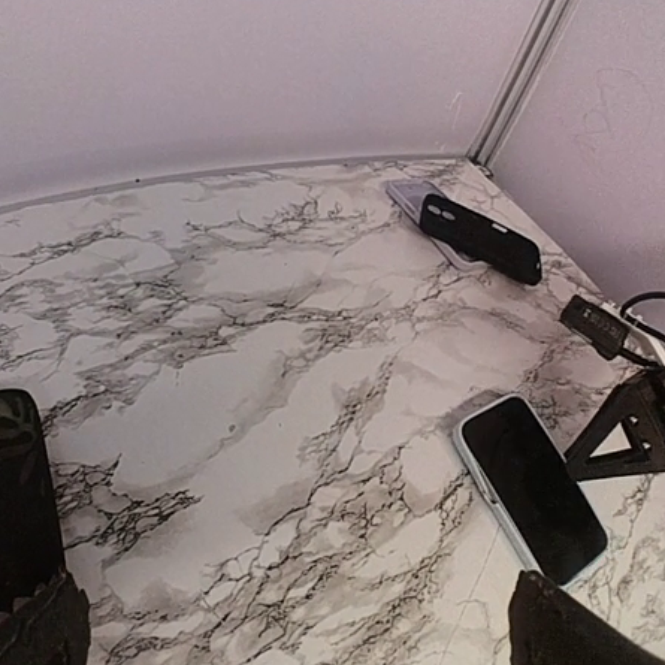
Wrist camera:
the phone at (x=514, y=462) forward offset from the gripper tips along the tool axis (inches) = 8.7
the phone at (x=514, y=462) side relative to gripper (left/right) = right
